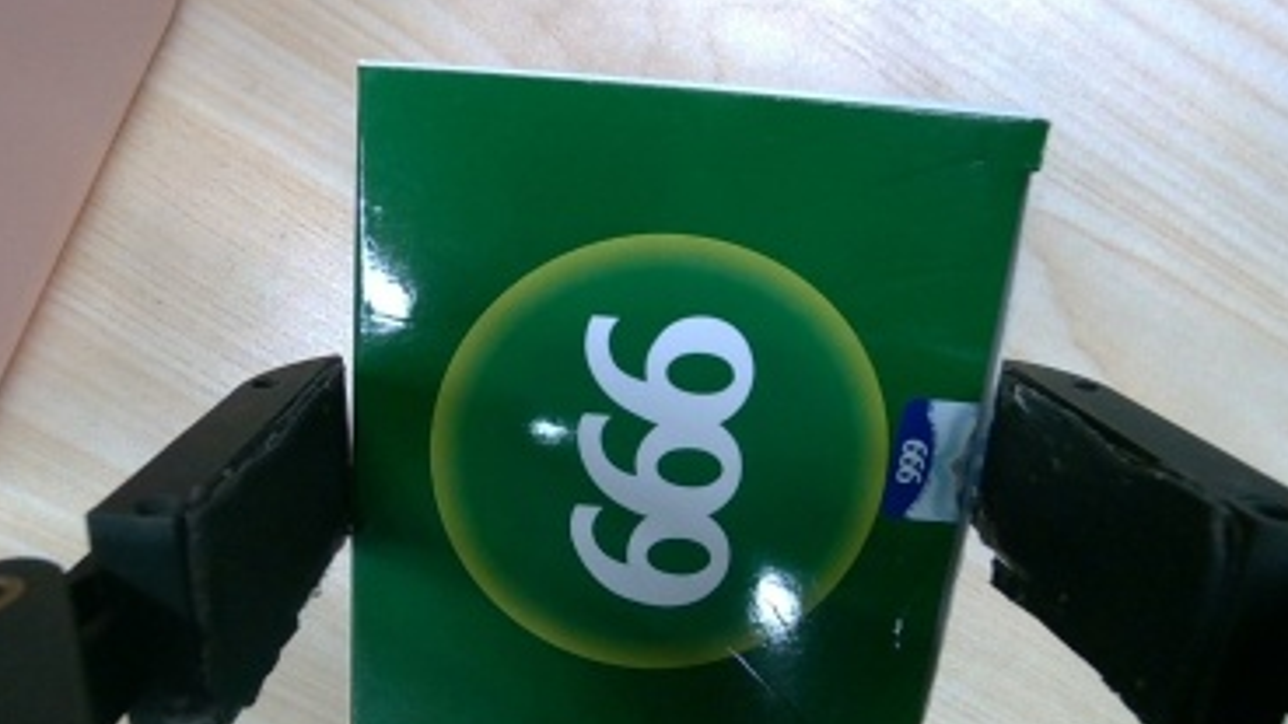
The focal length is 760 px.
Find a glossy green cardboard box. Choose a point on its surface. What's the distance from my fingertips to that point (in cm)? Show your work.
Where the fingertips would meet: pixel (650, 390), depth ≈ 11.2 cm
Glossy green cardboard box: pixel (687, 267), depth ≈ 8.1 cm
Forward = object depth - fingertip depth = 8.1 - 11.2 = -3.1 cm
Right of the fingertips ≈ 0.1 cm
Down from the fingertips ≈ -1.5 cm
Total distance = sqrt(forward^2 + right^2 + down^2) = sqrt((-3.1)^2 + 0.1^2 + (-1.5)^2) = 3.4 cm
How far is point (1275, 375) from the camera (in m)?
0.166
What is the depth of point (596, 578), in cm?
8.9
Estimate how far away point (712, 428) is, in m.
0.084
